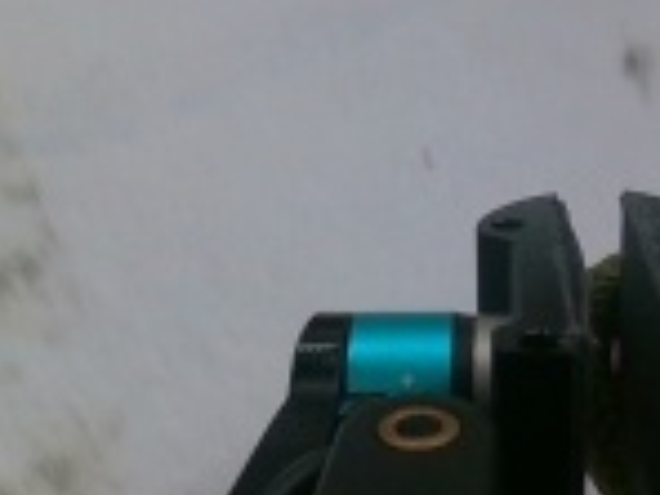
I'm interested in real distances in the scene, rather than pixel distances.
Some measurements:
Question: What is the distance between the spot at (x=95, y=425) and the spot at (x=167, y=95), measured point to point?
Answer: ~6.9 cm

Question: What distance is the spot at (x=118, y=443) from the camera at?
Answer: ~14.8 cm

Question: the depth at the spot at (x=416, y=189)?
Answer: ~17.3 cm

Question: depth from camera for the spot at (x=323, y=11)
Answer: ~20.4 cm

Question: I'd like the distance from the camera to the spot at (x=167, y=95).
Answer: ~19.2 cm

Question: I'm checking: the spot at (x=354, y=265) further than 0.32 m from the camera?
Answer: no

